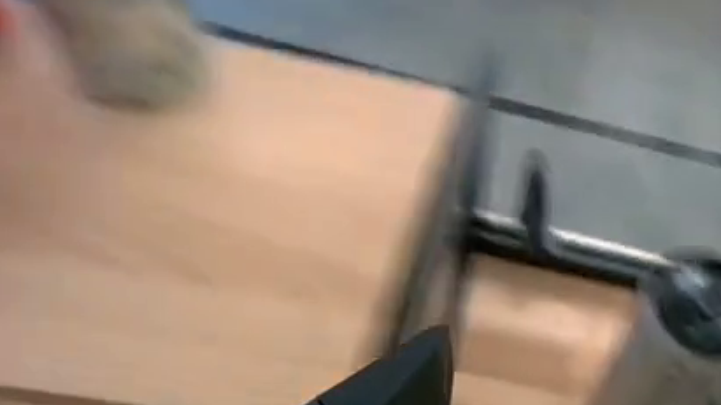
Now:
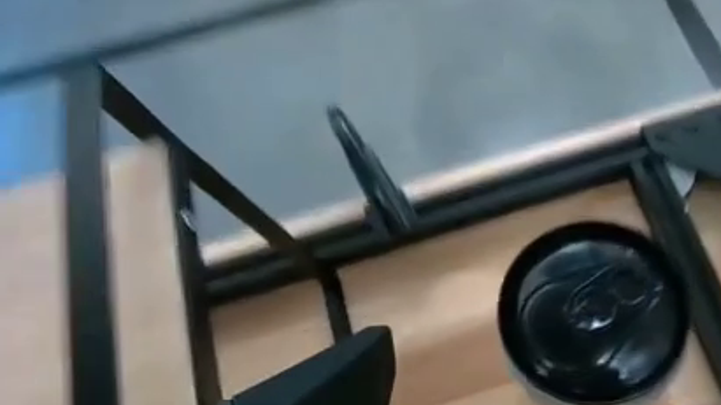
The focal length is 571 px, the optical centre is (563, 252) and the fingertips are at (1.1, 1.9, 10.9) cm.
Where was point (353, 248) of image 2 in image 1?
[504, 243]
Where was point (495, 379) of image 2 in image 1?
[550, 386]
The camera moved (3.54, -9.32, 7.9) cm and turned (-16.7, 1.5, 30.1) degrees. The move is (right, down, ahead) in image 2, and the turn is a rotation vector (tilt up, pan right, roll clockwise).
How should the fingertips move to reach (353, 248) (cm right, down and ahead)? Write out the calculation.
In image 1: (504, 243)
Lens distortion: small
Corrected for the turn = (504, 243) rotated by (16.7, -1.5, -30.1) degrees = (446, 116)
Disparity in y = 116 - 248 = -132 px
Pixels from centre = 116 - 252 = -136 px
Depth = (focal length * move down - pixels from centre * move ahead) / disparity = (571 * (-9.32) - (-136) * 7.9) / (-132) = (-5321.72 - (-1074.4)) / (-132) = -4247.32 / (-132) = 32.2 cm
Right of the camera = (x - centre x) * depth / focal length = (353 - 563) * 32.2 / 571 = -11.8 cm
Down from the camera = (y - centre y) * depth / focal length = (248 - 252) * 32.2 / 571 = -0.2 cm
From the fingertips = (right, down, depth) - fingertips = (-11.8, -0.2, 32.2) - (1.1, 1.9, 10.9) = (-12.9, -2.1, 21.3) cm
Between the fingers? no
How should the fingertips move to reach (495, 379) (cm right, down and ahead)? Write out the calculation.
In image 1: (550, 386)
Lens distortion: small
Corrected for the turn = (550, 386) rotated by (16.7, -1.5, -30.1) degrees = (561, 217)
Disparity in y = 217 - 379 = -162 px
Pixels from centre = 217 - 252 = -35 px
Depth = (focal length * move down - pixels from centre * move ahead) / disparity = (571 * (-9.32) - (-35) * 7.9) / (-162) = (-5321.72 - (-276.5)) / (-162) = -5045.22 / (-162) = 31.1 cm
Right of the camera = (x - centre x) * depth / focal length = (495 - 563) * 31.1 / 571 = -3.7 cm
Down from the camera = (y - centre y) * depth / focal length = (379 - 252) * 31.1 / 571 = 6.9 cm
From the fingertips = (right, down, depth) - fingertips = (-3.7, 6.9, 31.1) - (1.1, 1.9, 10.9) = (-4.8, 5.0, 20.2) cm
Between the fingers? no
